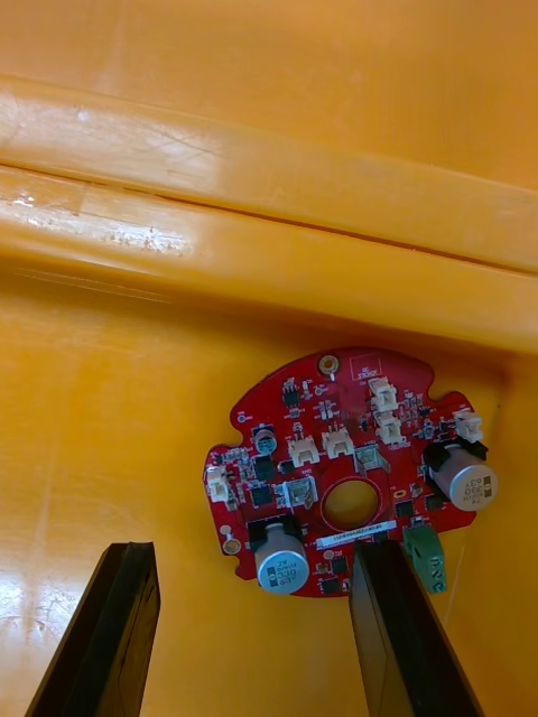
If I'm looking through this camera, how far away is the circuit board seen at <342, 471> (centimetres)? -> 14.4 cm.
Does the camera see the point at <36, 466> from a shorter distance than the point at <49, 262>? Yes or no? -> No.
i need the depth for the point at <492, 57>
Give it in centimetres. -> 14.3 cm.
